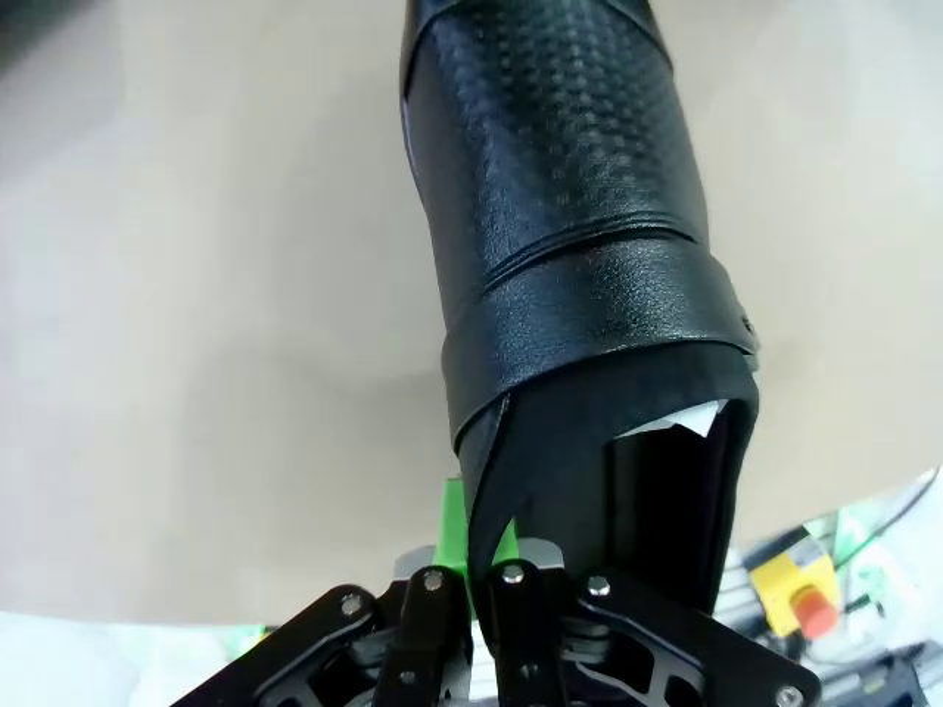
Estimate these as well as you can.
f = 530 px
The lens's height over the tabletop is 23 cm.
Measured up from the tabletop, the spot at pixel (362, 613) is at 15 cm.
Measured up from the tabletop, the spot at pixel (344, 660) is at 16 cm.
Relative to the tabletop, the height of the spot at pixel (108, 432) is 0 cm.
